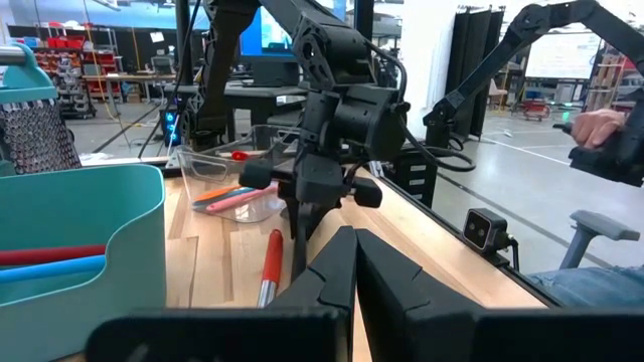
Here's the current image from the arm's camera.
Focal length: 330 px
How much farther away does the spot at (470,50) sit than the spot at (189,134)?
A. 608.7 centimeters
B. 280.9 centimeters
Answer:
B
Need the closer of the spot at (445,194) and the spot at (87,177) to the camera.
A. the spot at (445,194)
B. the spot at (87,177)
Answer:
B
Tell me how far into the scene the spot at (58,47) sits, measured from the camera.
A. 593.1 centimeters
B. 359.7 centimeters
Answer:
B
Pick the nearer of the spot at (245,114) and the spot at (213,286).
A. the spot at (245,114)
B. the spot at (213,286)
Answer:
B
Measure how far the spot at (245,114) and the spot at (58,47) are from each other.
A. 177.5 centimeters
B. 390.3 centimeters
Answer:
B
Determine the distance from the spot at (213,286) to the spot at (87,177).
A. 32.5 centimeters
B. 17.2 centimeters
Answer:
B
